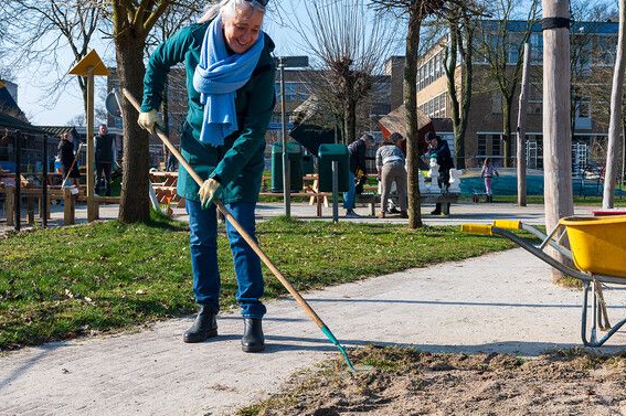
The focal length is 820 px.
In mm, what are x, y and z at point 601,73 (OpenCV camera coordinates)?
(16906, -7904, 47507)

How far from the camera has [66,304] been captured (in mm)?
6449

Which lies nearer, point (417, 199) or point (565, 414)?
point (565, 414)

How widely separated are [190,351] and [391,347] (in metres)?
1.21

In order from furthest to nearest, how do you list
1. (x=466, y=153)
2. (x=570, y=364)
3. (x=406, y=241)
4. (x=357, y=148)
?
(x=466, y=153), (x=357, y=148), (x=406, y=241), (x=570, y=364)

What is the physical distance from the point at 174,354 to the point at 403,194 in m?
13.3

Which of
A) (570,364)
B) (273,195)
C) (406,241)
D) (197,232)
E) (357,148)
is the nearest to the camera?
(570,364)

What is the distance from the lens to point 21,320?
571cm

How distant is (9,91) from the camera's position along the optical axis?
48259 millimetres

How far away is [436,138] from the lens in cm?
2376

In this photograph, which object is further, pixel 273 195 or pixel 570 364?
pixel 273 195

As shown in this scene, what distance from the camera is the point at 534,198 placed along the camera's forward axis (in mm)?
30081

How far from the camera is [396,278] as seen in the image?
856 centimetres

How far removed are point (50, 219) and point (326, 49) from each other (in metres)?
12.2

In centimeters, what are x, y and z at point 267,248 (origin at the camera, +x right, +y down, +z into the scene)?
(-58, 53, 1067)

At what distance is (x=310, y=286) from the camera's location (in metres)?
7.80

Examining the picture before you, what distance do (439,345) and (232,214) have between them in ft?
5.02

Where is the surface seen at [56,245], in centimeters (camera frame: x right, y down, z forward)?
(-328, 48, 1071)

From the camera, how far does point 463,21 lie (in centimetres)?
1551

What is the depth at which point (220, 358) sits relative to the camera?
480 centimetres

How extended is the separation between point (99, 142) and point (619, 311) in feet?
59.9

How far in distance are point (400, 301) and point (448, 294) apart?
2.17 feet

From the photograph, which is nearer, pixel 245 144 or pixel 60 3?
pixel 245 144
